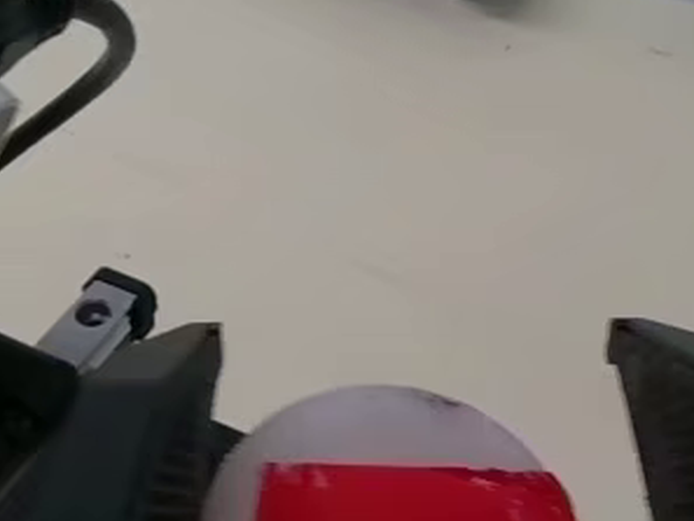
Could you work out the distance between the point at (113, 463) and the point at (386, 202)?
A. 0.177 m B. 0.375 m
B
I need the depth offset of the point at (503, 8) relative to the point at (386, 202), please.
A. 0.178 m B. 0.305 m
A
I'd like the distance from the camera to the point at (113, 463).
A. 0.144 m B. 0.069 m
B
